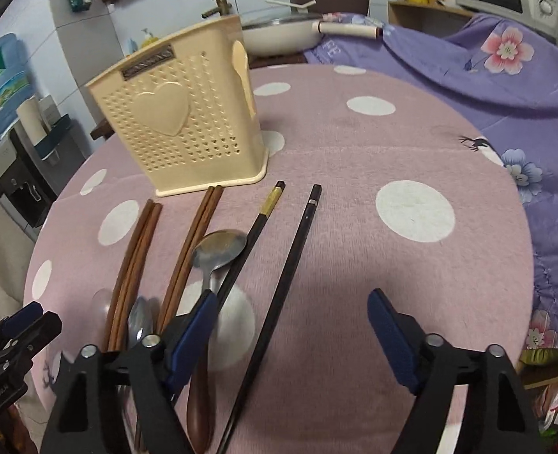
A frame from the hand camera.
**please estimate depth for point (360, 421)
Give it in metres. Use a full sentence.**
In camera coordinates, point (360, 421) has a depth of 0.096 metres.

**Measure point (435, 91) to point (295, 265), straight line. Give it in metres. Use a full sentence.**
Taking depth into account, point (435, 91) and point (295, 265) are 0.582 metres apart.

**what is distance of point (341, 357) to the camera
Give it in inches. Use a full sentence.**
Looking through the camera, point (341, 357) is about 4.8 inches away.

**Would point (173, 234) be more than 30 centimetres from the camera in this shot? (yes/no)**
no

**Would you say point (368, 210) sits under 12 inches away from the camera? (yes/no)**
yes

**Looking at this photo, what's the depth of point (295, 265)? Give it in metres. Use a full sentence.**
In this image, the depth of point (295, 265) is roughly 0.165 metres.

